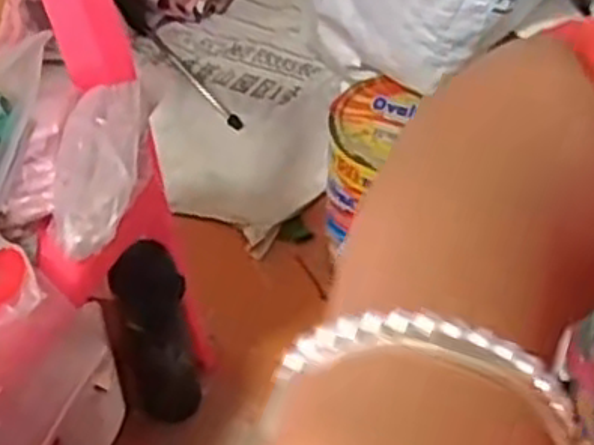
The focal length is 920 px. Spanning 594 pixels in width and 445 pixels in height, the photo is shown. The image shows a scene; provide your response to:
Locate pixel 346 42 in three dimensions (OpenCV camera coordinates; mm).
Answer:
(51, -191, 999)

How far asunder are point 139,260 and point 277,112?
449 mm

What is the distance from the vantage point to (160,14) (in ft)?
4.40

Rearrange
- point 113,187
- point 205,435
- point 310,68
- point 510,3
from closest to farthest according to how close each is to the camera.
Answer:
point 113,187, point 510,3, point 205,435, point 310,68

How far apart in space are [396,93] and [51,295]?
461 millimetres

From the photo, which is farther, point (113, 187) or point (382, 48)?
point (382, 48)

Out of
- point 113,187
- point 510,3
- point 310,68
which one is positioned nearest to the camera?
point 113,187

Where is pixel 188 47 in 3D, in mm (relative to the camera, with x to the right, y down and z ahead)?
(-155, -249, 1315)

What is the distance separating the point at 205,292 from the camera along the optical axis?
38.80 inches

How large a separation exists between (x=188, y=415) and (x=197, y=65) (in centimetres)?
55.9

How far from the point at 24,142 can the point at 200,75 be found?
608 millimetres

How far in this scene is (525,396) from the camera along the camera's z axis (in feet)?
0.55

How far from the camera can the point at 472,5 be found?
805mm

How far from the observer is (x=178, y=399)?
0.90 metres

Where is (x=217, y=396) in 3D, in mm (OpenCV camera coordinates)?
(-83, 180, 943)

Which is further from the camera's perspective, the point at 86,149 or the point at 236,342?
the point at 236,342

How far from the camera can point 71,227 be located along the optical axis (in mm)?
624

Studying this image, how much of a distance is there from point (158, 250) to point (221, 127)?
416mm

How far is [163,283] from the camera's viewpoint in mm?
803

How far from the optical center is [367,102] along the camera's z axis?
0.94 metres

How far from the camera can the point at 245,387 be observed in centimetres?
96.1

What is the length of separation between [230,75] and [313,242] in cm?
30.7

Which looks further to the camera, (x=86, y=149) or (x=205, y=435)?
(x=205, y=435)
